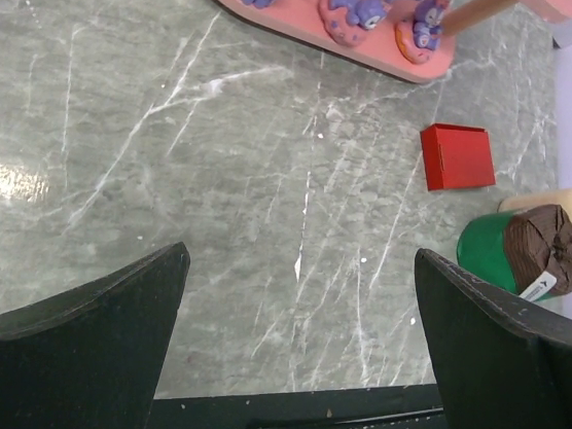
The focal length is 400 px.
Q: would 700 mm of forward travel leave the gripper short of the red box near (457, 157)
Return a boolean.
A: false
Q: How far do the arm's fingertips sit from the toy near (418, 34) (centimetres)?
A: 40.4 cm
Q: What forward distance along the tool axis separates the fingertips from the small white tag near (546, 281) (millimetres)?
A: 150 mm
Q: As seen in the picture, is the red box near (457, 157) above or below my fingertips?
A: above
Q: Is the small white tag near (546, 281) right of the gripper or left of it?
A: right
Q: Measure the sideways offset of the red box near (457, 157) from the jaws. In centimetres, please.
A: 19.0 cm right
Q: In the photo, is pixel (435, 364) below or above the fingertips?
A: below
